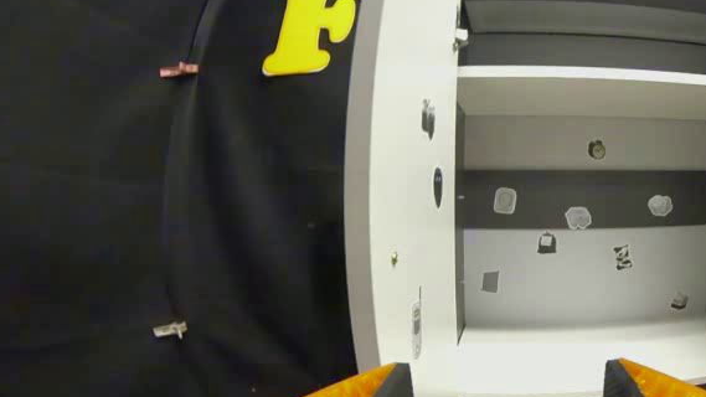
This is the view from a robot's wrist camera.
> How far back is pixel (513, 248) relative to pixel (353, 99), as seen by the camera (millimetres)?
459
> Which object has the greater depth, pixel (542, 187) or pixel (449, 98)?
pixel (542, 187)
> Give the depth of pixel (426, 236) relative to the camera. Report lengths in millimetres.
302
> Pixel (586, 122) is how far from the camera (millimetres)?
602
> Could you estimate how far pixel (427, 24) is from the camera (millimetres)?
285
> Based on this photo, what's the distance between pixel (427, 24) and pixel (449, 98) (millimetres)?
117
